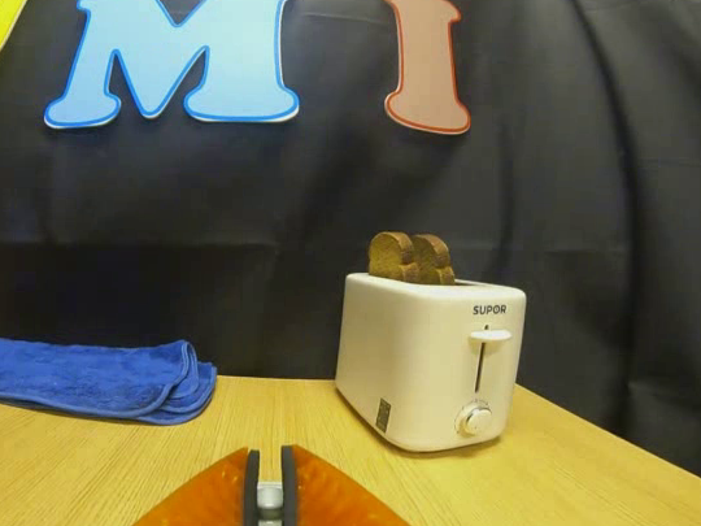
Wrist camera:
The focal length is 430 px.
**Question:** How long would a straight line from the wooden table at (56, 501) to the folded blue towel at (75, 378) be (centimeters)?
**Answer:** Roughly 20.7 cm.

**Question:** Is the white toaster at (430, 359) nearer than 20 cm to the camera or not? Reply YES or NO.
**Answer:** NO

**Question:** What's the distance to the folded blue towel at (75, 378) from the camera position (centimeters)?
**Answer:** I'd estimate 35.5 cm.

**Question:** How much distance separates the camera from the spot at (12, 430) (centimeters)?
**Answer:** 25.1 cm, roughly.

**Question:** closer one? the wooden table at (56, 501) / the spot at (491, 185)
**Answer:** The wooden table at (56, 501) is nearer.

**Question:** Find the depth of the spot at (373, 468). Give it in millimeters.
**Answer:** About 310 mm from the camera.

